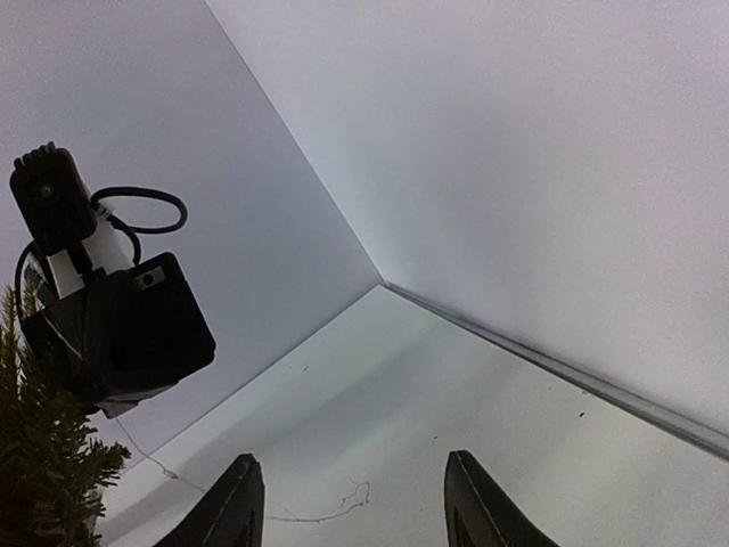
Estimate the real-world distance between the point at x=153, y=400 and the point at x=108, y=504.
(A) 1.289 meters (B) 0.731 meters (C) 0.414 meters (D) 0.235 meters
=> (D)
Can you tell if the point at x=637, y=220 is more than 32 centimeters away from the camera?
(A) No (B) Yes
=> (A)
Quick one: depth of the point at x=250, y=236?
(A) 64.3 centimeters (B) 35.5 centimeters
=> (A)
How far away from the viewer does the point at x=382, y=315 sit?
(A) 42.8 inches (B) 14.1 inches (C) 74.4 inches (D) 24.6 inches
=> (D)
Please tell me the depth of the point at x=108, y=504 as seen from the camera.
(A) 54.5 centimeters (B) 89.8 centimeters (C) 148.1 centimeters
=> (A)
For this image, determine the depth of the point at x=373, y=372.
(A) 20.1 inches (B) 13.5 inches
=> (A)
